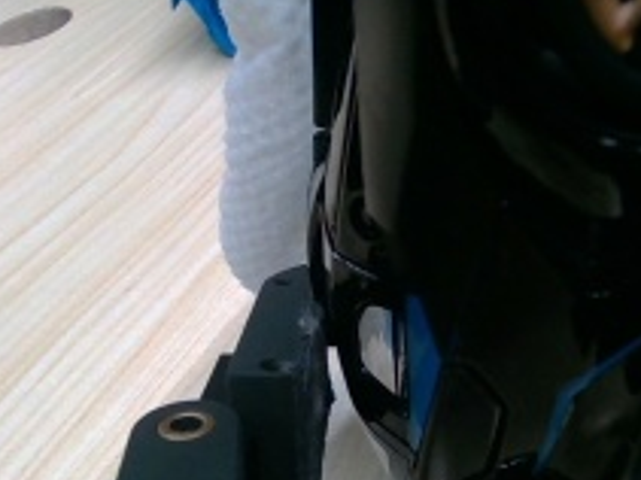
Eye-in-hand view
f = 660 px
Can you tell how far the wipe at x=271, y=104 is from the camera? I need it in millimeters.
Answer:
Around 90 mm
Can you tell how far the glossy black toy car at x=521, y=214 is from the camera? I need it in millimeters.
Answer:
Around 53 mm
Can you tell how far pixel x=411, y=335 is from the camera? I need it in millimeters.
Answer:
Around 68 mm
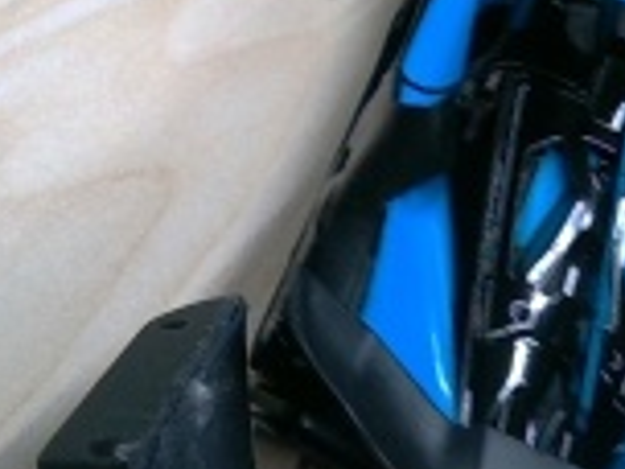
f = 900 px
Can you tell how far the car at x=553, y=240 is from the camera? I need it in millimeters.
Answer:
Around 95 mm
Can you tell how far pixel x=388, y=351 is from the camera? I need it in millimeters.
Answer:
Around 85 mm
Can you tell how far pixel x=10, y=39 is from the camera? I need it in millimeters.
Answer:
Around 142 mm
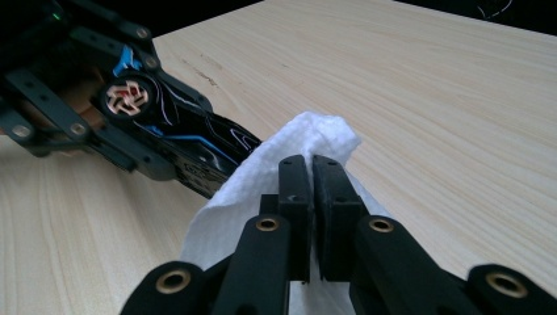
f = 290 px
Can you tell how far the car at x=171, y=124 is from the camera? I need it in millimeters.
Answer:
Around 142 mm
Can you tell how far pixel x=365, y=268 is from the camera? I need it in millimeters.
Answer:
Around 65 mm
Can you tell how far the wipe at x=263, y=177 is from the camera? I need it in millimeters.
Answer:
Around 111 mm
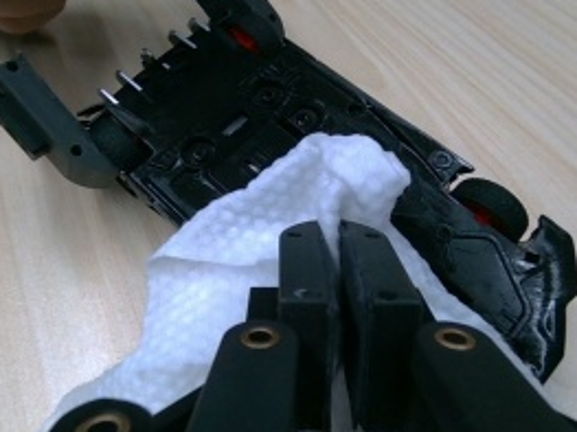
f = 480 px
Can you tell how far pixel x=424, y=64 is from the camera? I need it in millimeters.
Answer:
Around 204 mm
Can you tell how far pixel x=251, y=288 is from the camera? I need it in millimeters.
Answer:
Around 81 mm
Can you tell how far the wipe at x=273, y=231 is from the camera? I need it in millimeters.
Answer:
Around 94 mm
